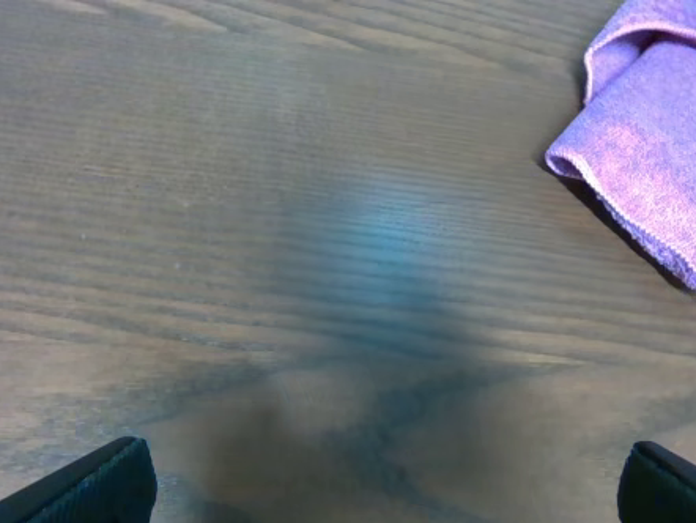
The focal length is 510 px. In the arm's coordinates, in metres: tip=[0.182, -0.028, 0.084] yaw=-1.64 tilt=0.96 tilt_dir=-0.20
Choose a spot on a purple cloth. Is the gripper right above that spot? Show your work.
Purple cloth: at (677, 142)
Going straight down, the gripper lands at: (327, 508)
Offset right in the image ≈ 0.166 m
Offset up in the image ≈ 0.174 m
Image right, in the arm's axes = (cos(yaw), sin(yaw)) = (cos(-1.64), sin(-1.64)) = (-0.069, -0.998)
Image up, in the arm's axes = (-sin(yaw), cos(yaw)) = (0.998, -0.069)
Move = offset right × image right + offset up × image up = 0.166 × (-0.069, -0.998) + 0.174 × (0.998, -0.069) = (0.162, -0.178) m
Goal = tip + move = (0.182, -0.028) + (0.162, -0.178) = (0.344, -0.206) m
Distance to move = √(0.162² + (-0.178)²) = 0.241 m
Lined up (within 0.02 m)? 0.241 ≥ 0.02, so no
